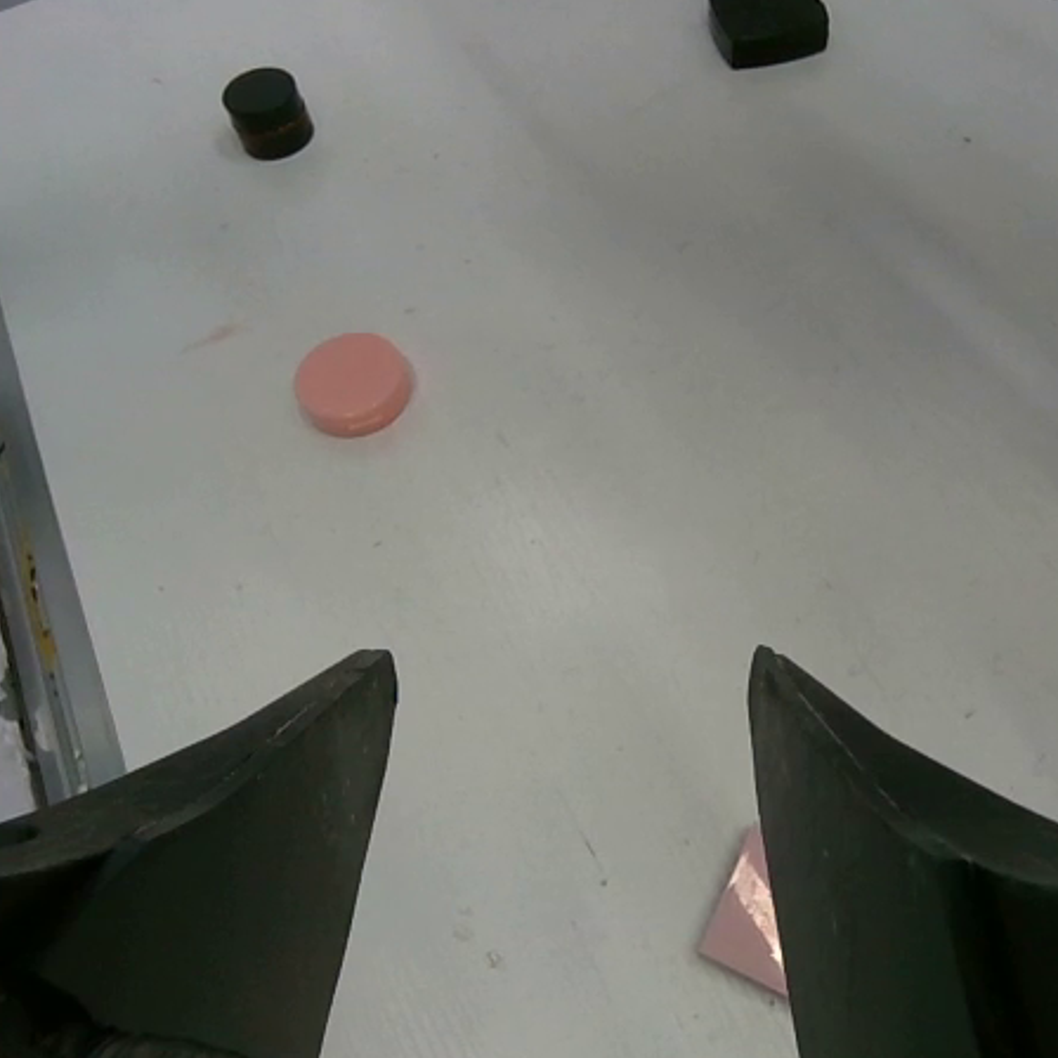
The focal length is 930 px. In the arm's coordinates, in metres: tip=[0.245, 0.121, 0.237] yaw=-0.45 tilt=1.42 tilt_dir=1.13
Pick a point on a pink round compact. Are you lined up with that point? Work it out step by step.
Pink round compact: pixel (353, 383)
Spot straight below the gripper: (622, 927)
Error right in the picture ~ -0.131 m
Error up in the picture ~ 0.251 m
Picture right, in the arm's axes = (cos(yaw), sin(yaw)) = (cos(-0.45), sin(-0.45)) = (0.900, -0.435)
Picture up, in the arm's axes = (-sin(yaw), cos(yaw)) = (0.435, 0.900)
Move = error right * picture right + error up * picture up = -0.131 * (0.900, -0.435) + 0.251 * (0.435, 0.900) = (-0.009, 0.283) m
Goal = tip + move = (0.245, 0.121) + (-0.009, 0.283) = (0.236, 0.404) m
Length of the move = sqrt((-0.009)**2 + 0.283**2) = 0.283 m
Lined up (within 0.02 m)? 0.283 >= 0.02, so no
